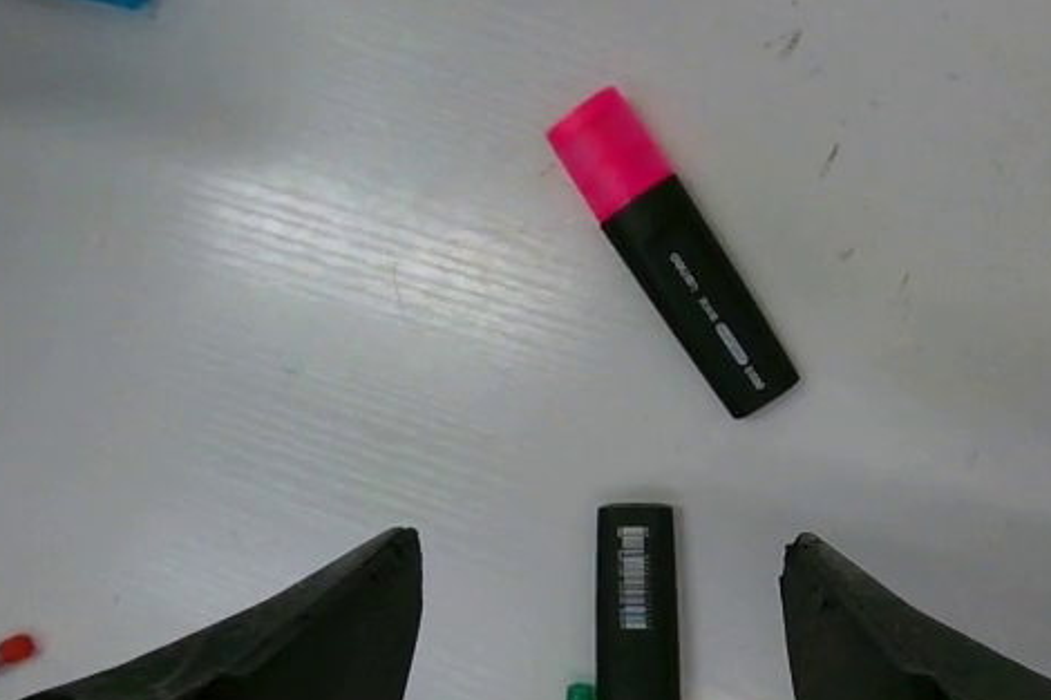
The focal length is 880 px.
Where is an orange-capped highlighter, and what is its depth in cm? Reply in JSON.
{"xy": [636, 667], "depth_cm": 27.4}
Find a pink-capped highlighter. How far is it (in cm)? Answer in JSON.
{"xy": [674, 249], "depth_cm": 25.8}
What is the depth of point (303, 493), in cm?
29.4
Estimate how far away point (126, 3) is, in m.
0.272
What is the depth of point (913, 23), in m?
0.259
